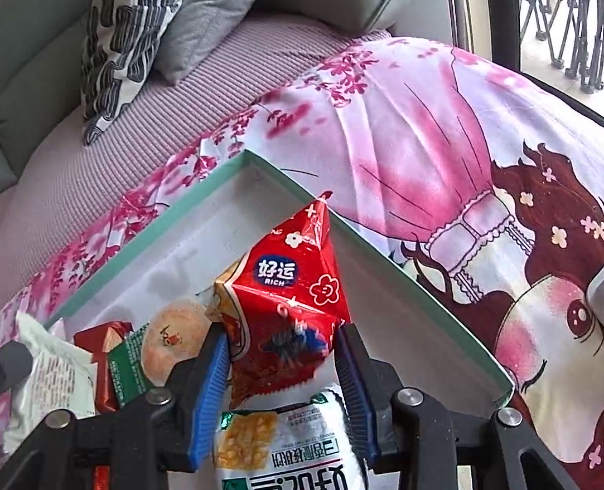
In the comparison between the point at x=361, y=175 and the point at x=156, y=49, the closer to the camera is the point at x=361, y=175.
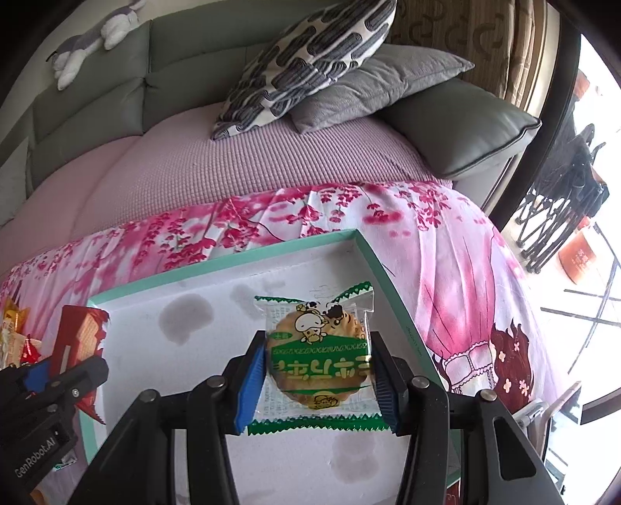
In the comparison between the point at x=372, y=269 and the point at x=194, y=348, the closer to the camera is the point at x=194, y=348.
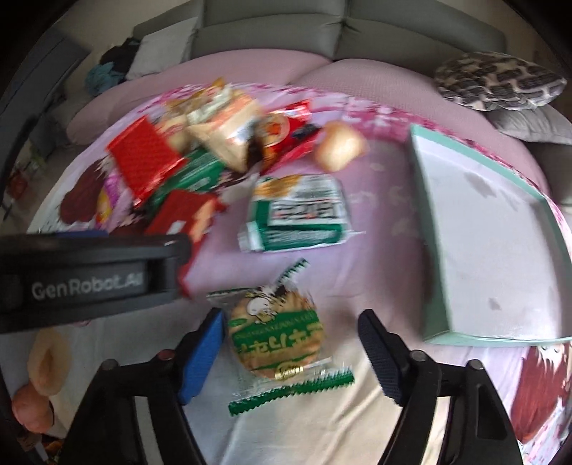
In the comparison between the point at x=272, y=411 and the point at x=341, y=199, the closer to the camera is the point at x=272, y=411.
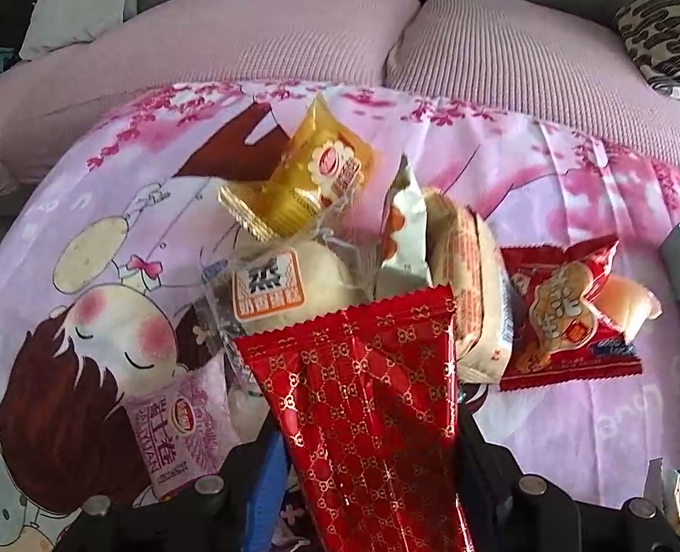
In the comparison between the point at x=124, y=494 and the point at x=455, y=129, the closer to the camera is the point at x=124, y=494.
